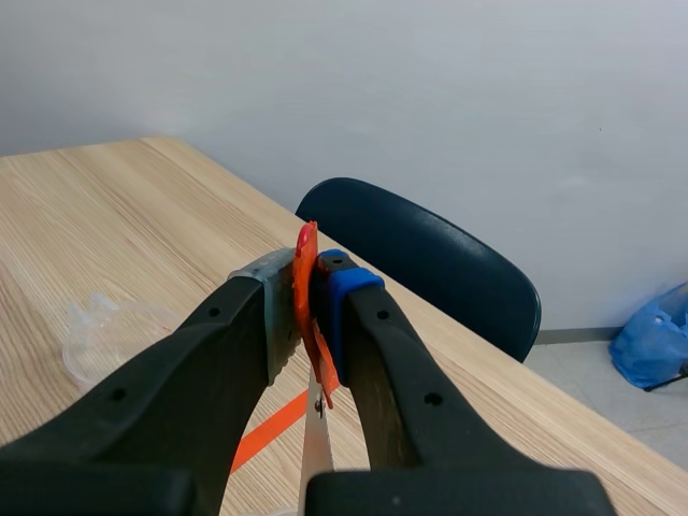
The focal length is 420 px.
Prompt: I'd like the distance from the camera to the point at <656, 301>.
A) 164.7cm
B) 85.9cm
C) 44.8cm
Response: A

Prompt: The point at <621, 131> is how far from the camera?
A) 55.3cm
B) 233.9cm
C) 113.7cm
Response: C

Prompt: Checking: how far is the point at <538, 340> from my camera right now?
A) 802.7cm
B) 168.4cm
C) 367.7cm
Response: B

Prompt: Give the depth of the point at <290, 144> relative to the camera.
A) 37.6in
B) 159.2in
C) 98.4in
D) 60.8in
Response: A

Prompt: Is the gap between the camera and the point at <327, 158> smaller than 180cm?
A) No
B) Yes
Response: B

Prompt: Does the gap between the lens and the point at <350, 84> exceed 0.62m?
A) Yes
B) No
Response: A

